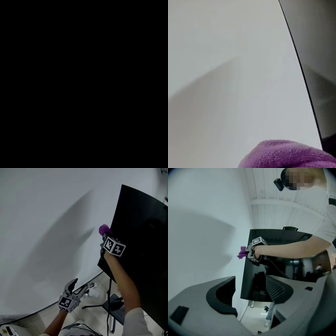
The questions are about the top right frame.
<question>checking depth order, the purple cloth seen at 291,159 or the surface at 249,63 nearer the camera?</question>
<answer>The purple cloth seen at 291,159.</answer>
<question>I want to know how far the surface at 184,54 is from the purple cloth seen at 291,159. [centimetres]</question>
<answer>29.4 cm.</answer>
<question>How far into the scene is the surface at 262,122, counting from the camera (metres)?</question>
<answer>0.197 m.</answer>
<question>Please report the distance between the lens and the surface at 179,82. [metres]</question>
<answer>0.237 m.</answer>
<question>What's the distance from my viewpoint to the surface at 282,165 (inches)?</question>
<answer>3.2 in.</answer>
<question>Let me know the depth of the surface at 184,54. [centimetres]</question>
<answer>27.5 cm.</answer>
